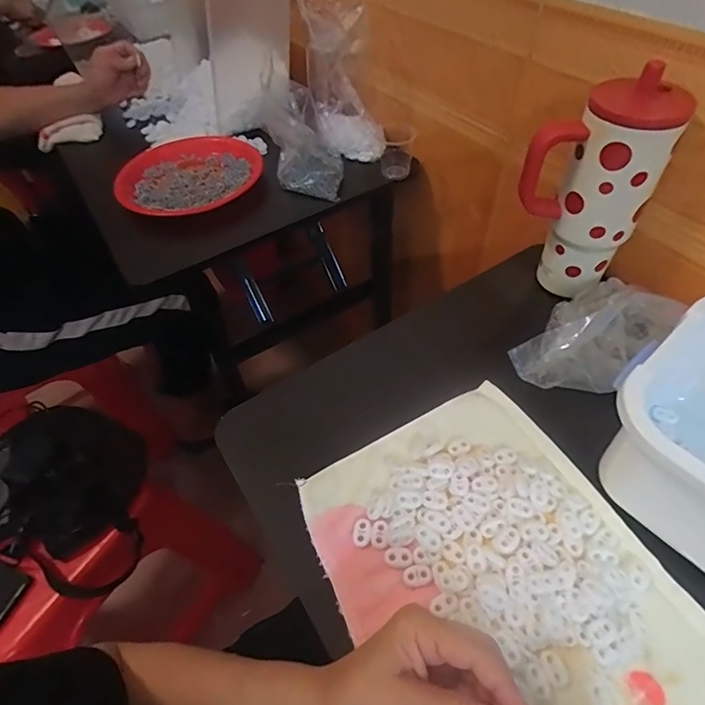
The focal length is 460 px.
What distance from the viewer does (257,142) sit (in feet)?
2.853

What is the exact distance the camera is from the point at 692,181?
454 mm

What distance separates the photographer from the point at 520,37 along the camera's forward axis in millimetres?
533

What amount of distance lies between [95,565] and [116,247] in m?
0.504

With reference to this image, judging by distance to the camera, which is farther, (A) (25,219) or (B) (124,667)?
(A) (25,219)

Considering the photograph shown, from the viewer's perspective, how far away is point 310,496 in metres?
0.406

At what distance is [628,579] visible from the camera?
34.9 centimetres

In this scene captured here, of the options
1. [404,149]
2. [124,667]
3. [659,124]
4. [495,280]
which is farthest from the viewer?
[404,149]

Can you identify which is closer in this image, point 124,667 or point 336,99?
point 124,667

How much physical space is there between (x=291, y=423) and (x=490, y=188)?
46.6 cm

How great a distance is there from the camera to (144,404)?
125.9 cm

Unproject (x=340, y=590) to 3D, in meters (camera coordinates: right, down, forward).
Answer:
(-0.010, 0.189, 0.361)

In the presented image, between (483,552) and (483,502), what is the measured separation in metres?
0.040

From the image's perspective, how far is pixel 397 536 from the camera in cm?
37.2

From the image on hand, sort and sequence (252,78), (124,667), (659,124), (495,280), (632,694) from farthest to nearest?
(252,78)
(495,280)
(659,124)
(124,667)
(632,694)

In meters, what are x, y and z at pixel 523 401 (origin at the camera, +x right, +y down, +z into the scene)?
(0.228, 0.065, 0.607)

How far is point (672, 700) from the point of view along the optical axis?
0.312 m

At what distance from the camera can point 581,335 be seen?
0.393 metres

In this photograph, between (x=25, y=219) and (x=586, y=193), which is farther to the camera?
(x=25, y=219)

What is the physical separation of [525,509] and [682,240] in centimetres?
35.1

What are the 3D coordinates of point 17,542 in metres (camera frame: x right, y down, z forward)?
(-0.486, 0.276, 0.662)

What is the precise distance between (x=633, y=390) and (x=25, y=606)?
0.791 m

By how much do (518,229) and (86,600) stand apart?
2.790 feet
